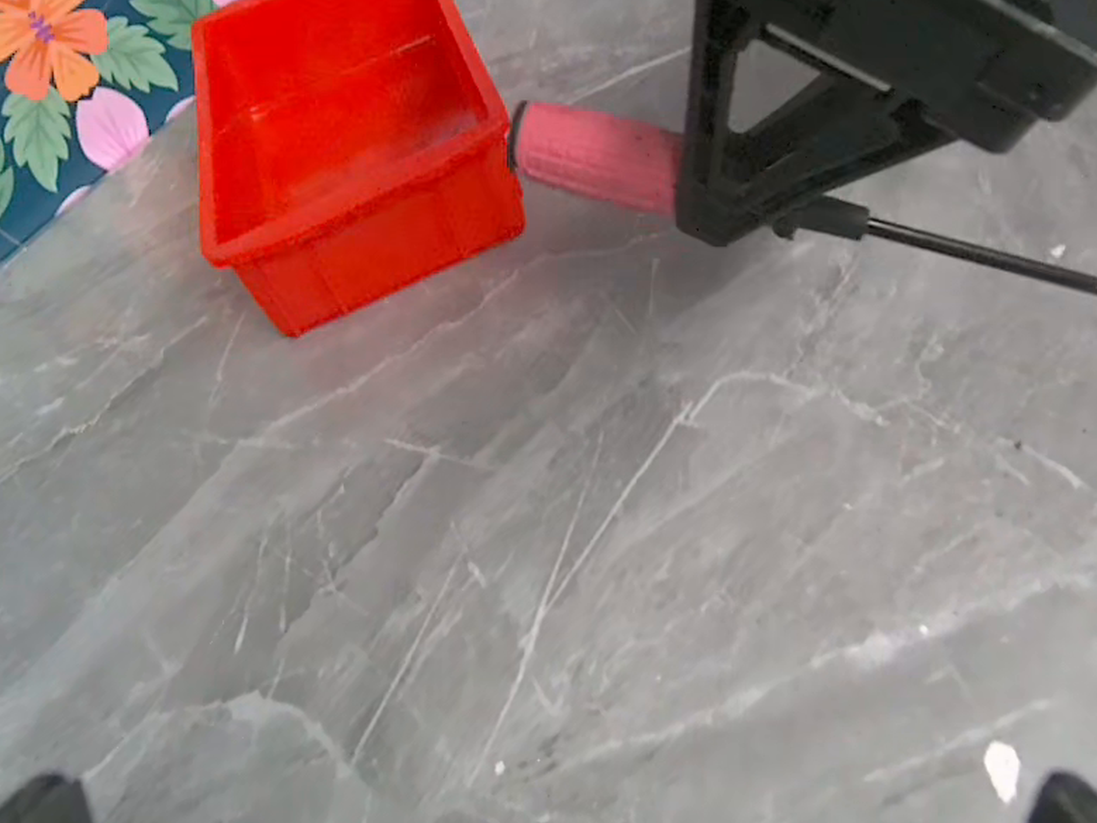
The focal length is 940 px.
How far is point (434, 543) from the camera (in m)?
0.336
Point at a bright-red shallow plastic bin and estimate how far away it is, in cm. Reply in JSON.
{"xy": [355, 124], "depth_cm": 51.4}
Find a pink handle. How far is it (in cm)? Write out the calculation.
Position in the image: (590, 154)
Opposite edges: (512, 137), (677, 175)
Size in the image = sqrt((677 - 512)**2 + (175 - 137)**2) = 169 px
Real size ~ 4.4 cm
Distance from the camera = focal length * real size / size in the image = 940 * 4.4 / 169 = 24.5 cm
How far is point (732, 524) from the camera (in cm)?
31.2
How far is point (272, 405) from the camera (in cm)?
40.0
